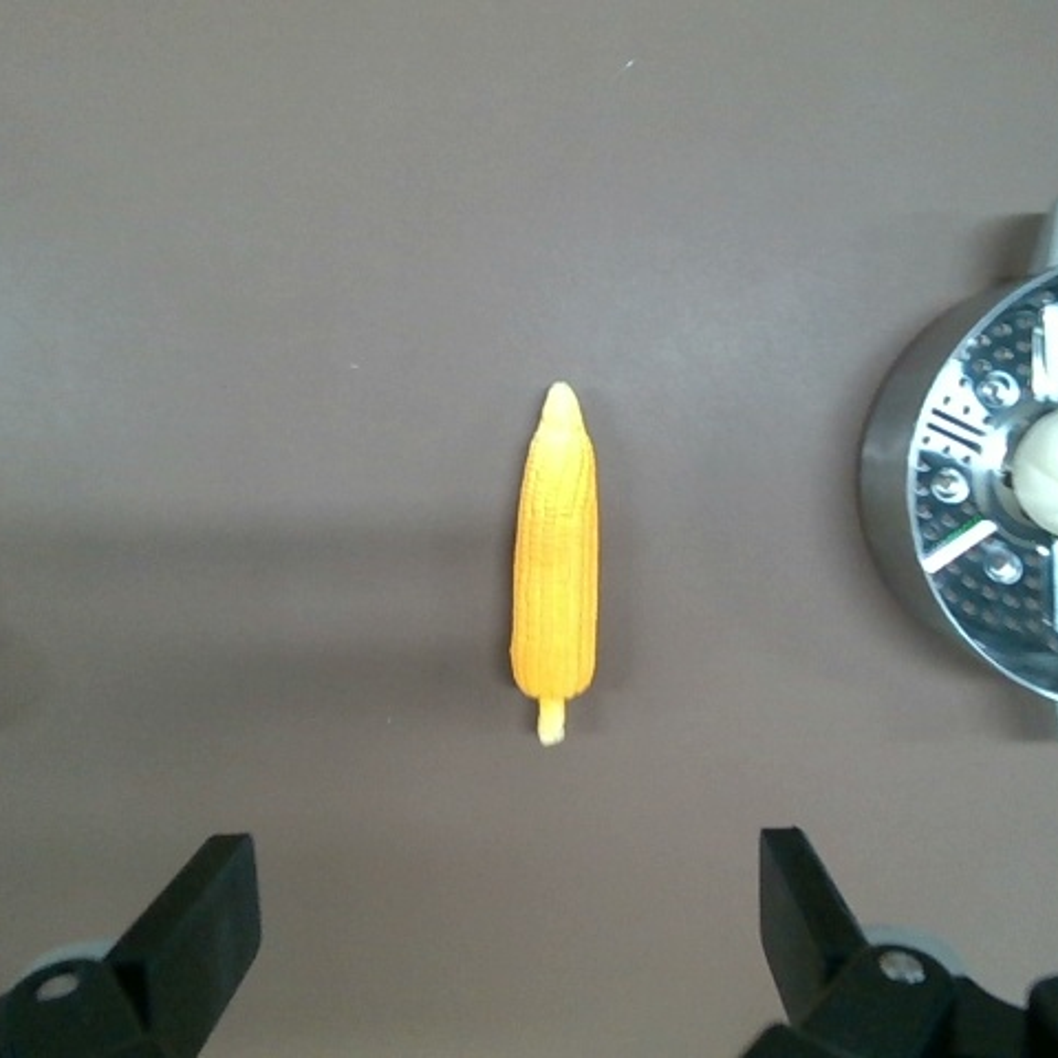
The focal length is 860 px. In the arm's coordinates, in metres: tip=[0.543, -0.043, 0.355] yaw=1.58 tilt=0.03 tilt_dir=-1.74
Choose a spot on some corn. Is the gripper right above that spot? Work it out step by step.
Corn: pixel (554, 552)
Spot straight below the gripper: (556, 579)
Error right in the picture: about -0.002 m
Error up in the picture: about 0.015 m
Picture right, in the arm's axes = (cos(yaw), sin(yaw)) = (cos(1.58), sin(1.58)) = (-0.009, 1.000)
Picture up, in the arm's axes = (-sin(yaw), cos(yaw)) = (-1.000, -0.009)
Move = error right * picture right + error up * picture up = -0.002 * (-0.009, 1.000) + 0.015 * (-1.000, -0.009) = (-0.015, -0.002) m
New position = tip + move = (0.543, -0.043) + (-0.015, -0.002) = (0.528, -0.045) m
Distance to move = sqrt((-0.015)^2 + (-0.002)^2) = 0.015 m
Lined up (within 0.02 m)? 0.015 < 0.02, so yes
